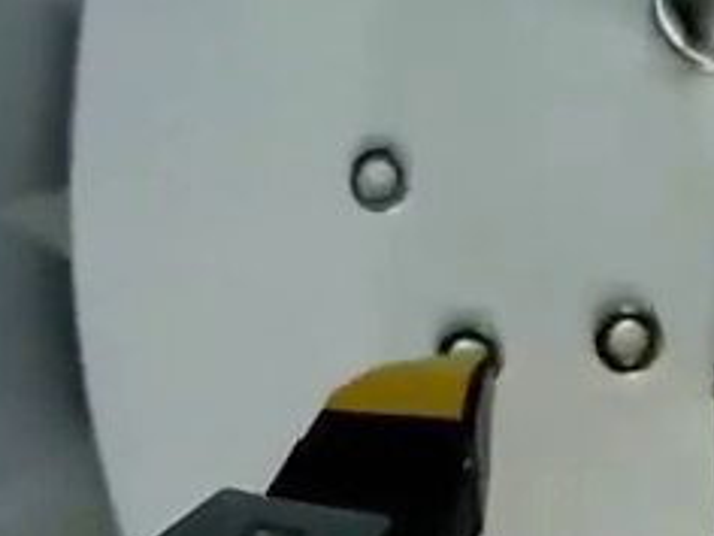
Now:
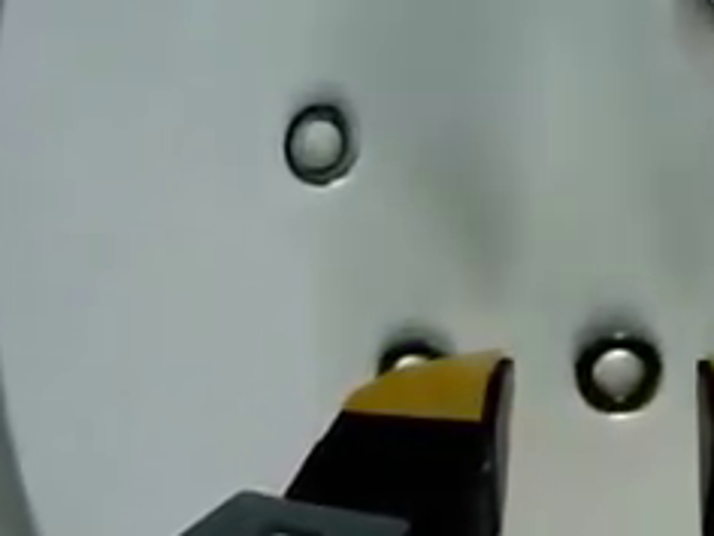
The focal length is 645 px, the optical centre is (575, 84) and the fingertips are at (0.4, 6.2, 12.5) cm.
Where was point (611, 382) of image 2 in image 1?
[621, 348]
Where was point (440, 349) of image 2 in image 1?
[487, 336]
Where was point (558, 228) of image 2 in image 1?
[574, 232]
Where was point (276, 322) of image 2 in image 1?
[349, 324]
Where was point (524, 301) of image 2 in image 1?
[554, 294]
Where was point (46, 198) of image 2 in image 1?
[130, 237]
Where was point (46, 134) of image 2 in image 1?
[126, 183]
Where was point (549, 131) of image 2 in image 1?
[560, 157]
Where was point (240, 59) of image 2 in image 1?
[302, 113]
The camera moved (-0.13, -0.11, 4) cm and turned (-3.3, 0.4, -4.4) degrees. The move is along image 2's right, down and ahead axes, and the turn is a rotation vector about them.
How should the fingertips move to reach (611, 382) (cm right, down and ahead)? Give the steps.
Same point in image 1: (621, 348)
Lens distortion: noticeable, but triangulation still works here
Without the rotation = (621, 348) rotated by (3.3, -0.4, 4.4) degrees = (597, 308)
Parallax in y = 308 - 382 = -74 px
Pixels from centre = 308 - 84 = 224 px
Depth = (focal length · move down - pixels from centre · move ahead) / parallax = (645 · (-0.11) - 224 · 4) / (-74) = (-70.95 - 896) / (-74) = -966.95 / (-74) = 13.1 cm
Right of the camera ≈ 0.8 cm
Down from the camera ≈ 6.5 cm
From the fingertips = (right, down, depth) - fingertips = (0.8, 6.5, 13.1) - (0.4, 6.2, 12.5) = (0.4, 0.3, 0.6) cm
If I closed now, would that point be between the fingertips? maybe
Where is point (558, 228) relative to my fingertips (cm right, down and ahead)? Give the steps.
Same point in image 1: (574, 232)
Lens distortion: small
Without the rotation = (574, 232) rotated by (3.3, -0.4, 4.4) degrees = (560, 193)
Parallax in y = 193 - 228 = -35 px
Pixels from centre = 193 - 84 = 109 px
Depth = (focal length · move down - pixels from centre · move ahead) / parallax = (645 · (-0.11) - 109 · 4) / (-35) = (-70.95 - 436) / (-35) = -506.95 / (-35) = 14.5 cm
Right of the camera = (x - centre x) · depth / focal length = (558 - 575) · 14.5 / 645 = -0.4 cm
Down from the camera = (y - centre y) · depth / focal length = (228 - 84) · 14.5 / 645 = 3.2 cm
From the fingertips = (right, down, depth) - fingertips = (-0.4, 3.2, 14.5) - (0.4, 6.2, 12.5) = (-0.8, -3.0, 2.0) cm
If I closed now, would that point be between the fingertips? no
